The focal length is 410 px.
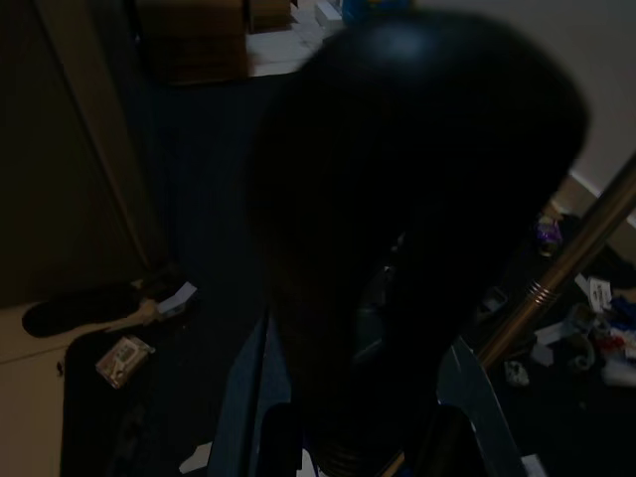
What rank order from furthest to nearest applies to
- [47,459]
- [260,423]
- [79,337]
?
[79,337] > [47,459] > [260,423]

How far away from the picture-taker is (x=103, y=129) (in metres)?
0.618

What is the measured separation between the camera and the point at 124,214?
73.9cm

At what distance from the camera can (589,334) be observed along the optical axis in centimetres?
83.0

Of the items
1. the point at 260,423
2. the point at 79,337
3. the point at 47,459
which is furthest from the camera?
the point at 79,337

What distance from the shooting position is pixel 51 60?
1.738 feet

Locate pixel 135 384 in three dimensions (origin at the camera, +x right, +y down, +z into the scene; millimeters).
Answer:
(-337, 267, 737)

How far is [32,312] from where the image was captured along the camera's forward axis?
0.811 metres

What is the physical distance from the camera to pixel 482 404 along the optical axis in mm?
70

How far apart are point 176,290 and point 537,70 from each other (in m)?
0.863

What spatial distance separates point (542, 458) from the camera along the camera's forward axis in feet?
2.251

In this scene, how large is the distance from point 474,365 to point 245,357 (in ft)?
0.146

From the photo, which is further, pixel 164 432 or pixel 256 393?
pixel 164 432

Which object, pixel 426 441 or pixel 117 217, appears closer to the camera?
pixel 426 441

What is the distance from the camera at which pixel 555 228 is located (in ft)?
3.259

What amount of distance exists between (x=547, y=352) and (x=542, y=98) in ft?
3.011

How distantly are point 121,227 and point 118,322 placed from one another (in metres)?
0.204

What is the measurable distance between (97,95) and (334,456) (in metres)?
0.650

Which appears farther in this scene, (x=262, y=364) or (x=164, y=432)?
(x=164, y=432)

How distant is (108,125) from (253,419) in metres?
0.667

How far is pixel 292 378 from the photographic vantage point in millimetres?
67

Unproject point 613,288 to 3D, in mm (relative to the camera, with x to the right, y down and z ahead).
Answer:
(686, 117, 930)

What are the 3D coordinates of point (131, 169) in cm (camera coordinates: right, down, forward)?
(-32.0, -11.8, 68.6)
